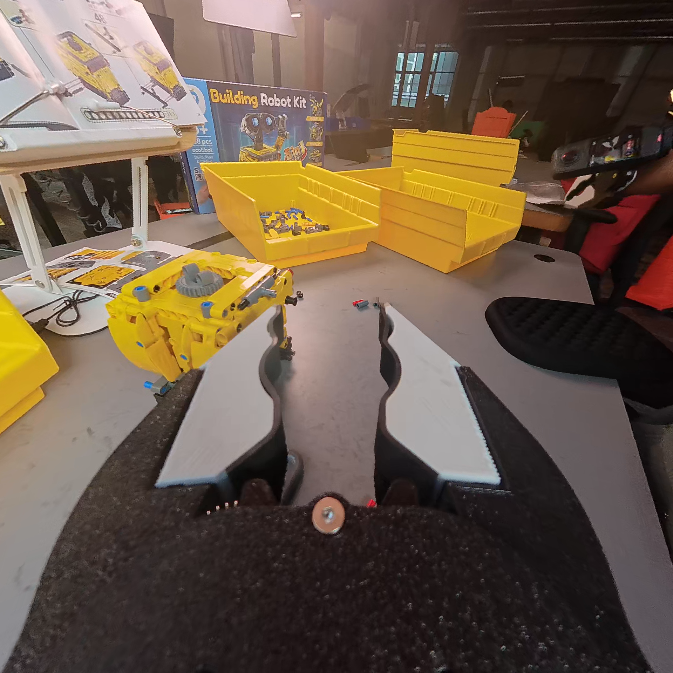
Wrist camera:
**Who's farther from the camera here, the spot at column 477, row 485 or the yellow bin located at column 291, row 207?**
the yellow bin located at column 291, row 207

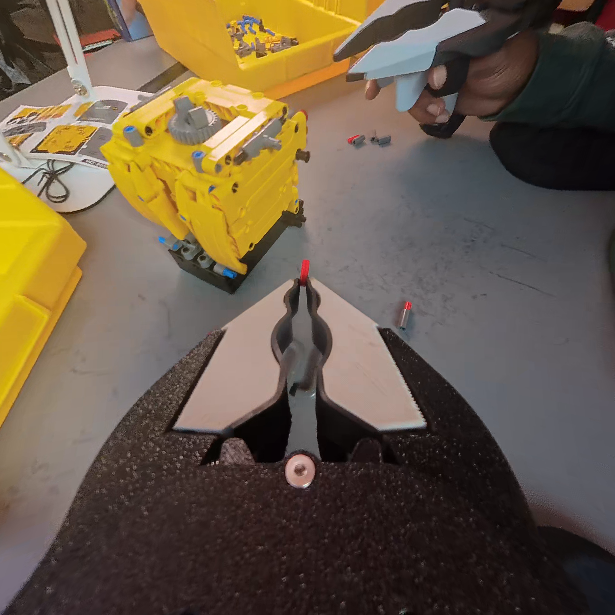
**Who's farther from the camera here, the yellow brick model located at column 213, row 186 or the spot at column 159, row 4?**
the spot at column 159, row 4

